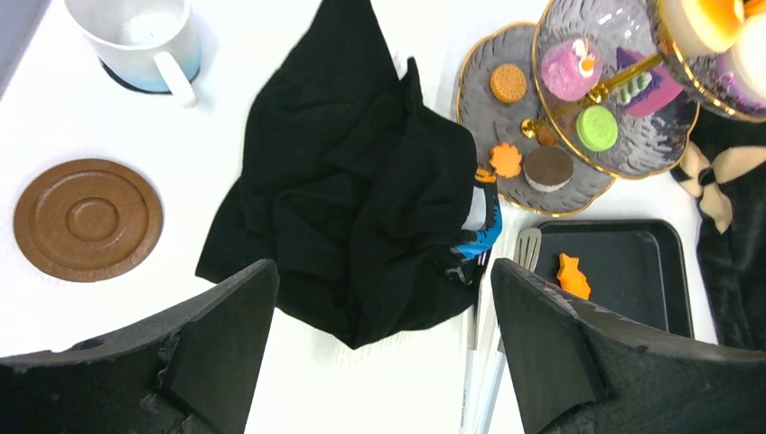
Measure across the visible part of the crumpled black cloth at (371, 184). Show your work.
Physical size: about 27.4 cm
Endpoints: (307, 323), (419, 82)
Apparent size = sqrt((419 - 307)^2 + (323 - 82)^2) = 266 px
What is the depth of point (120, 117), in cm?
36.7
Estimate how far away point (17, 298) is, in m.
0.33
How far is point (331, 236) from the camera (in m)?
0.36
